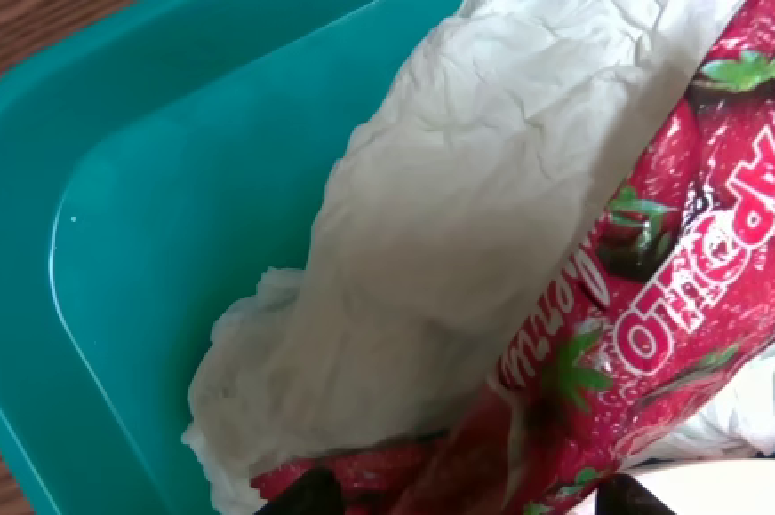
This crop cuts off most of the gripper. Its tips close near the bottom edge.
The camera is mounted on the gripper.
axial distance tip to the napkin at (434, 221)	2.2 centimetres
tool tip to the teal tray at (98, 221) along axis	5.3 centimetres
sensor-to-wrapper at (704, 254) distance	7.4 centimetres
the teal tray at (98, 221) side relative to gripper (left/right)	left
